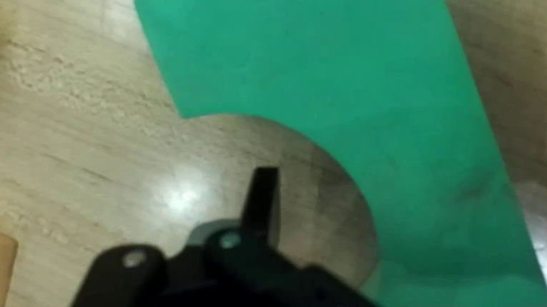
### how far between the spot at pixel column 360, row 53 and the green block at pixel column 355, row 39
0.4 centimetres

### Which is nearest the camera out of the green block at pixel column 355, row 39 and the spot at pixel column 512, row 113?
the green block at pixel column 355, row 39

### Need the closer of the spot at pixel column 115, row 237 and the spot at pixel column 461, row 0 to the camera.
the spot at pixel column 461, row 0

### Which is closer: the spot at pixel column 352, row 228, the spot at pixel column 63, row 128?
the spot at pixel column 352, row 228

### Which object has the greater depth, the spot at pixel column 360, row 53 or the spot at pixel column 480, row 78?
the spot at pixel column 480, row 78

### dist the spot at pixel column 115, row 237 to the spot at pixel column 461, row 0?
15.3 centimetres

